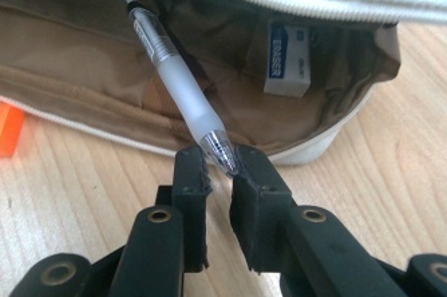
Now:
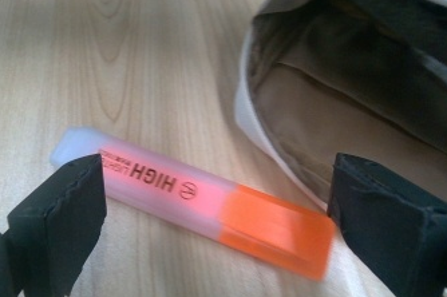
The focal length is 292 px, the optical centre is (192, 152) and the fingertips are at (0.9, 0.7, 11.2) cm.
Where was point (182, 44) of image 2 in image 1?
out of view
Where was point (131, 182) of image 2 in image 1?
out of view
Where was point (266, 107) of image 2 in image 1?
out of view
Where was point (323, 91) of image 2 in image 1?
[8, 12]
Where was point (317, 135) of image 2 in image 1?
[6, 49]
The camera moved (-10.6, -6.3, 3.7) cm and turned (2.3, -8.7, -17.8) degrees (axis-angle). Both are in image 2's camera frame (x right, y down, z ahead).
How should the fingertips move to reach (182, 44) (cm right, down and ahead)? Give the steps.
Same point in image 1: out of view, so can't triangulate
Estimated depth ≈ 16.8 cm
Right of the camera = (x − centre x) × depth ÷ focal length = (182 − 192) × 16.8 ÷ 292 = -0.6 cm
Down from the camera = (y − centre y) × depth ÷ focal length = (44 − 152) × 16.8 ÷ 292 = -6.2 cm
From the fingertips = (right, down, depth) − fingertips = (-0.6, -6.2, 16.8) − (0.9, 0.7, 11.2) = (-1.5, -6.9, 5.6) cm
Would the fingertips close on that exact spot? no
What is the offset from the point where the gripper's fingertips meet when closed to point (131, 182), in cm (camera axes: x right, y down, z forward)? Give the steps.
Same point in image 1: out of view, so can't triangulate
Estimated depth ≈ 12.0 cm
Right of the camera = (x − centre x) × depth ÷ focal length = (131 − 192) × 12.0 ÷ 292 = -2.5 cm
Down from the camera = (y − centre y) × depth ÷ focal length = (182 − 152) × 12.0 ÷ 292 = 1.2 cm
From the fingertips = (right, down, depth) − fingertips = (-2.5, 1.2, 12.0) − (0.9, 0.7, 11.2) = (-3.4, 0.5, 0.8) cm
Would the fingertips close on that exact spot? maybe
